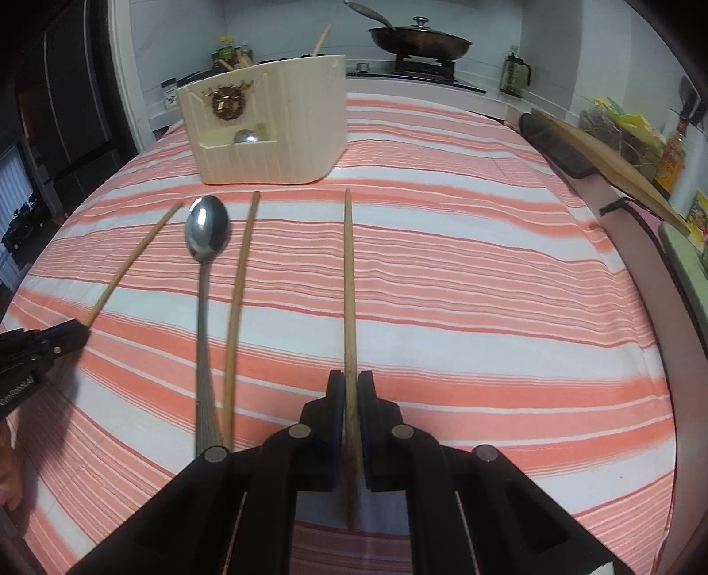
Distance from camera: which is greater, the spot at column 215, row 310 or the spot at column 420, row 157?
spot at column 420, row 157
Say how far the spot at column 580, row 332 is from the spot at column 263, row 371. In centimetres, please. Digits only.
20.1
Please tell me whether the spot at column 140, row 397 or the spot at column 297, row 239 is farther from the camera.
spot at column 297, row 239
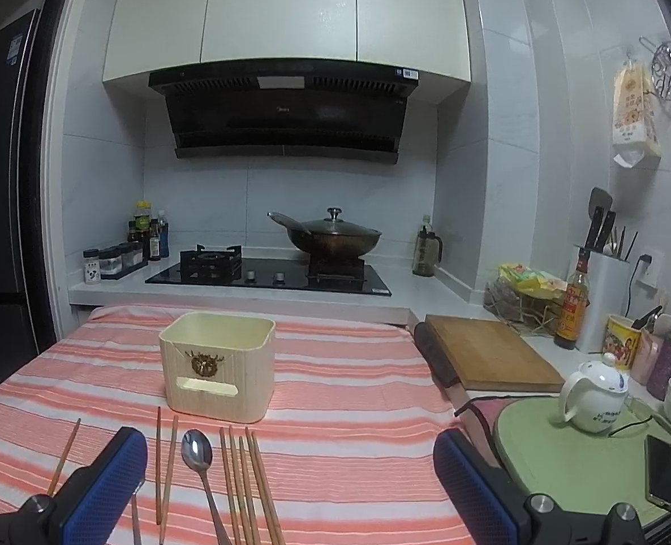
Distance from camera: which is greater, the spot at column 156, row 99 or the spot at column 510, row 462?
spot at column 156, row 99
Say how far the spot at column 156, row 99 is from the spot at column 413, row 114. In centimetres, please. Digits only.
110.7
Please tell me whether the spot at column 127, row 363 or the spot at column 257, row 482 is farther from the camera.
spot at column 127, row 363
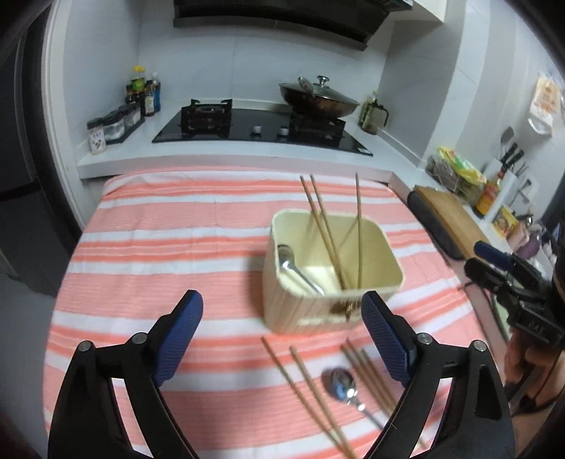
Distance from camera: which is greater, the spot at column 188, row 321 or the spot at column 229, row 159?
spot at column 229, row 159
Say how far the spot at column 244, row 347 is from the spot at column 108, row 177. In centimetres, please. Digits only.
59.5
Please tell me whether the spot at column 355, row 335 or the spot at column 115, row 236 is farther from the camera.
spot at column 115, row 236
